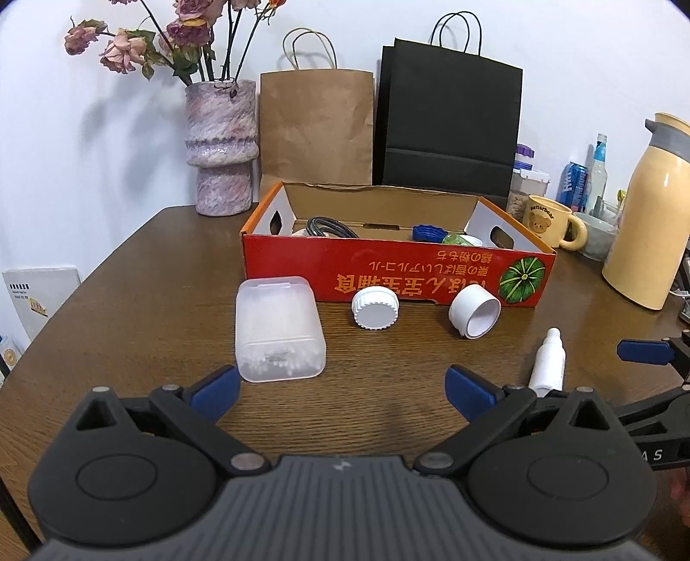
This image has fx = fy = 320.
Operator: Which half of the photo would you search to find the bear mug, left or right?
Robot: Right
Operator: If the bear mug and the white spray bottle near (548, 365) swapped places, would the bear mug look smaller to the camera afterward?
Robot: No
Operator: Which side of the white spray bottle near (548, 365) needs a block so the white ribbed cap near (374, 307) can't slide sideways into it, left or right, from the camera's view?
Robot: Left
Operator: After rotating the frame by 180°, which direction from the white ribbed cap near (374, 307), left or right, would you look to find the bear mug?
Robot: Left
